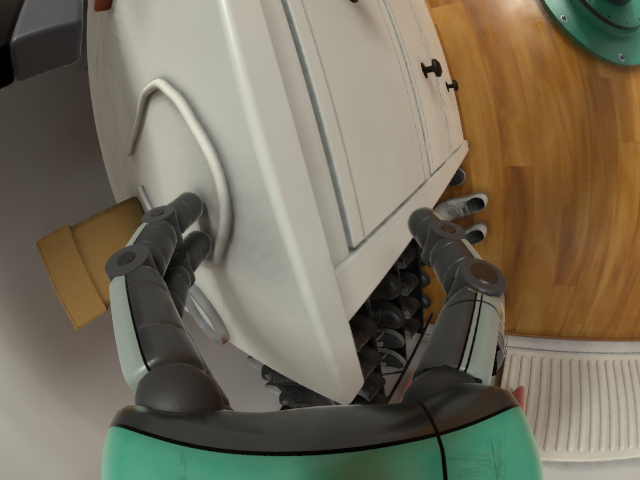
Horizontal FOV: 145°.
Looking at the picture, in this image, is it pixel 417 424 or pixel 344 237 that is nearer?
pixel 417 424

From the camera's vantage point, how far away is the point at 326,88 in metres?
0.14

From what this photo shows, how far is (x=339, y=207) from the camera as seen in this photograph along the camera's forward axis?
15.9 centimetres

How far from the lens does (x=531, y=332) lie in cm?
87.2

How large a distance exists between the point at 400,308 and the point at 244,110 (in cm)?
85.6

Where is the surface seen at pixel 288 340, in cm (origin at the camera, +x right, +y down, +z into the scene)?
(-1.7, 5.5, 13.0)

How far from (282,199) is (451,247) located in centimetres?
7.0

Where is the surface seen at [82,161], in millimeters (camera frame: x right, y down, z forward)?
(-565, -187, 388)

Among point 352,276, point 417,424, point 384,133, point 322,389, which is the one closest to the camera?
point 417,424

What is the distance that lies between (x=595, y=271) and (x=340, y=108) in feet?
4.02

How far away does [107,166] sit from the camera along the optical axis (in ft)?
1.08

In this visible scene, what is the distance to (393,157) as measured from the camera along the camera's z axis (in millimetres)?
215

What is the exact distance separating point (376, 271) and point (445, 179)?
30.3 centimetres

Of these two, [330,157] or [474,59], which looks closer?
[330,157]

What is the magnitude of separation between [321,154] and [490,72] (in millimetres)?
926

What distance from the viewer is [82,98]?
35.1cm

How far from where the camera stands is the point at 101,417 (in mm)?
379

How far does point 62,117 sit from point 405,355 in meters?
1.36

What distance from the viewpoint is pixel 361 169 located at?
17.1cm

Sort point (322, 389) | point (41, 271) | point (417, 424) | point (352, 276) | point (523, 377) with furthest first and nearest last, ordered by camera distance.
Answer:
point (523, 377), point (41, 271), point (352, 276), point (322, 389), point (417, 424)

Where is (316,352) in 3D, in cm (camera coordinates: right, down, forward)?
(-0.2, 5.6, 11.7)

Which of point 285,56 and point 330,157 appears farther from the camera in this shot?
point 330,157

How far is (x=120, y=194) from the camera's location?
308 mm
